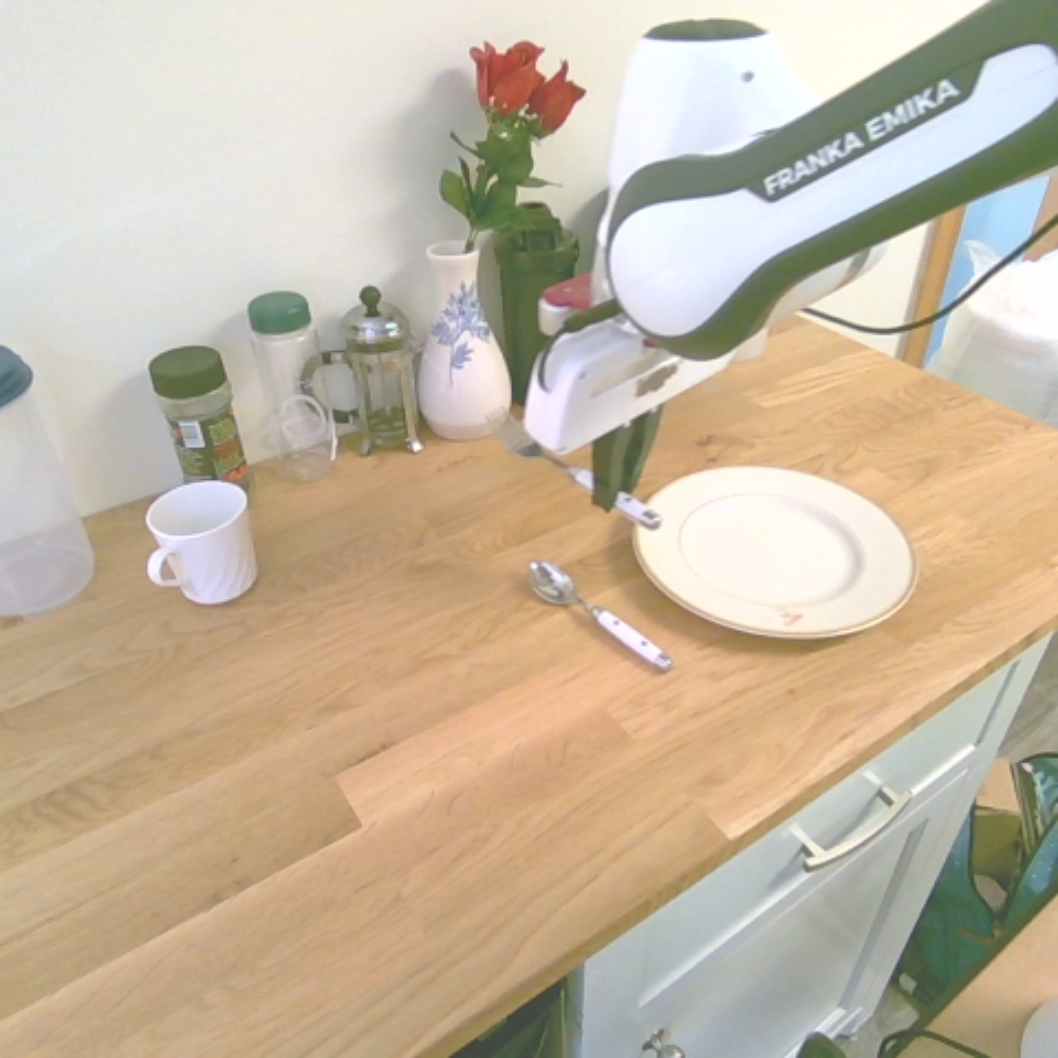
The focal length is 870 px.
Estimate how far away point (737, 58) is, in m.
0.458
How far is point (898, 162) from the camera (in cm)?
33.7
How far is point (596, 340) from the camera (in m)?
0.567
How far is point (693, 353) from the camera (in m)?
0.440
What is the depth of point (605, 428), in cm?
61.0
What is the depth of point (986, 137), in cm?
31.6
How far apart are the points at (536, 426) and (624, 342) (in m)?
0.081
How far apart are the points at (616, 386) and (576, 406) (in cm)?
3.9
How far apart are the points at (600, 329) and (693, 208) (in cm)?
17.3
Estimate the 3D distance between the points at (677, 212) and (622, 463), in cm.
28.6
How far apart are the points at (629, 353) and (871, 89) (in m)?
0.258
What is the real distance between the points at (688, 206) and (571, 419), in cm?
19.8
